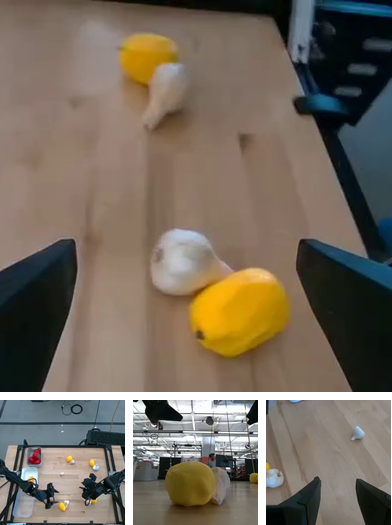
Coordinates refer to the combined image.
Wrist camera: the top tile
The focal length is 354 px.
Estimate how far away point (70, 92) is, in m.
0.371
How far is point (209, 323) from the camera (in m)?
0.208
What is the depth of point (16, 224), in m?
0.274
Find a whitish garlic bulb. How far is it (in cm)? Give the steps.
Pixel: (184, 261)
Edge pixels: (150, 278), (212, 245)
Size in the image = √((212 - 150)² + (278 - 245)²) = 70 px
True size ≈ 4.8 cm
Distance from the camera = focal length × true size / size in the image = 354 × 4.8 / 70 = 24.3 cm
